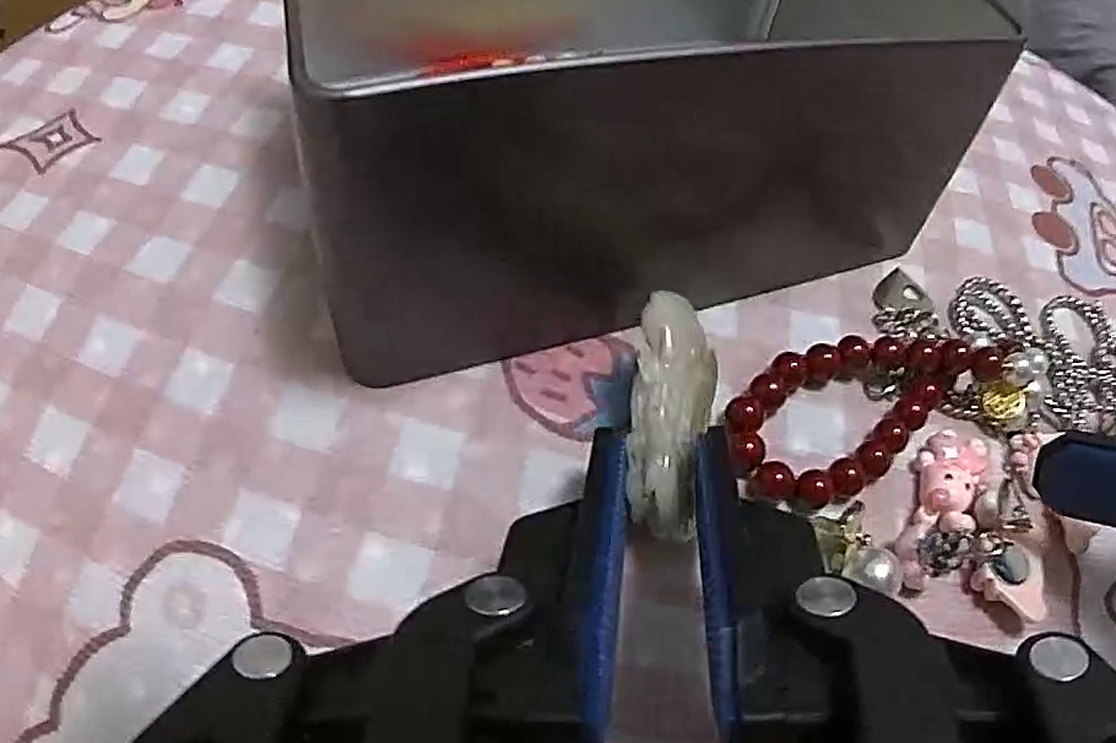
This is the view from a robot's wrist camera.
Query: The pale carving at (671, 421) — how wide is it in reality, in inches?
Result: 0.5
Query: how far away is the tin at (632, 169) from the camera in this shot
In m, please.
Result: 0.120
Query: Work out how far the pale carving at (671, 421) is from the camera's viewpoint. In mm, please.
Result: 124
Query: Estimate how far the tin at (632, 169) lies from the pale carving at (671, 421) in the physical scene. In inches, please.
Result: 1.6
